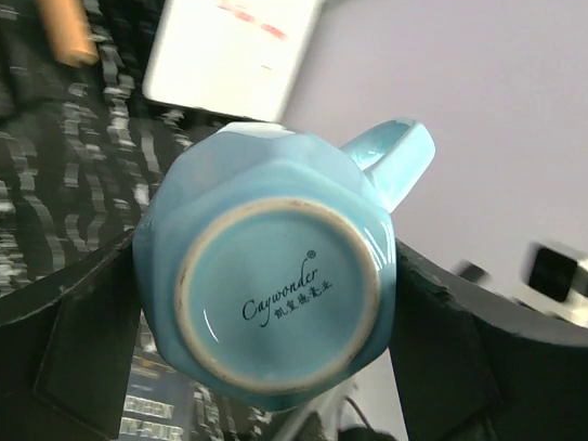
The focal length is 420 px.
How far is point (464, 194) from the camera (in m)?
0.803
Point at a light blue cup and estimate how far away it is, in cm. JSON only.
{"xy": [263, 245], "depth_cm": 9.7}
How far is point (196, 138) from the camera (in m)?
0.676
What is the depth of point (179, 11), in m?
0.548
